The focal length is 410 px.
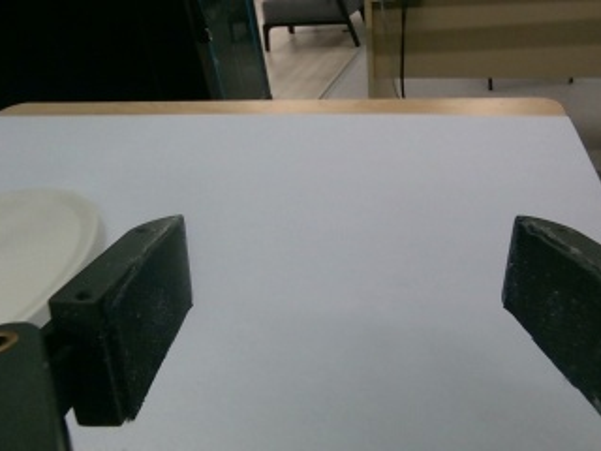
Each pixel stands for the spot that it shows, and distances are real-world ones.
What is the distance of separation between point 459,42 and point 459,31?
0.035 meters

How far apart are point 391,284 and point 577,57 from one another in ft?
4.365

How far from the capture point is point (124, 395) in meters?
0.072

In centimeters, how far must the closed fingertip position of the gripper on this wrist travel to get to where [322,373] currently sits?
10.0

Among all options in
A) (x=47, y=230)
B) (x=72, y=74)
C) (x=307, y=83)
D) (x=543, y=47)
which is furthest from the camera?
(x=307, y=83)

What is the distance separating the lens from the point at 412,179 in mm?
306

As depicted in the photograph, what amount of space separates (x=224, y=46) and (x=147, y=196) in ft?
5.437

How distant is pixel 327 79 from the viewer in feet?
8.516

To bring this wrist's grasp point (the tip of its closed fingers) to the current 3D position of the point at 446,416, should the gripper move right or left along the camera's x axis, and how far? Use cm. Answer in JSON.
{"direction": "right", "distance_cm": 4.5}

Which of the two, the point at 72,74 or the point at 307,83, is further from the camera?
the point at 307,83

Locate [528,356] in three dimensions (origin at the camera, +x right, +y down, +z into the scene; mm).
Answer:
(104, 59, 179)

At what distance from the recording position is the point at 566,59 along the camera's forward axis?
3.876 feet

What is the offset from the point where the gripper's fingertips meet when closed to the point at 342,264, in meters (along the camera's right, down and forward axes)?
(0.010, 0.017, 0.134)

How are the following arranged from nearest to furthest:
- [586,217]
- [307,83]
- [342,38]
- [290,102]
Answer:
1. [586,217]
2. [290,102]
3. [307,83]
4. [342,38]

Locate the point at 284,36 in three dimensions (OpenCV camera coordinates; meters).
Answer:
(-0.139, -1.723, 3.725)

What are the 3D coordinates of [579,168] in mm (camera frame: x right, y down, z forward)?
(205, -42, 287)

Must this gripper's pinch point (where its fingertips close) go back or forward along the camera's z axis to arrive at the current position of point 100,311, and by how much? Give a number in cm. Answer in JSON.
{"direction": "back", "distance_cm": 4.5}

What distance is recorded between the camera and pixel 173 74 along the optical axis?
1591 mm

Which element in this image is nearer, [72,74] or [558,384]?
[558,384]

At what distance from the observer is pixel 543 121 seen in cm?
35.0

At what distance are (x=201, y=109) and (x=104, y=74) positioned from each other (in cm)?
118.7

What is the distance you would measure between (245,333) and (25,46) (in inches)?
61.56

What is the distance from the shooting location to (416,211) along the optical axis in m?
0.275

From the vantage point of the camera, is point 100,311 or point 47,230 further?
point 47,230

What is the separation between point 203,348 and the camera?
213mm

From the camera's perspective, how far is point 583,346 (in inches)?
2.89

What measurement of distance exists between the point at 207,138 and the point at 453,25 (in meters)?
1.180
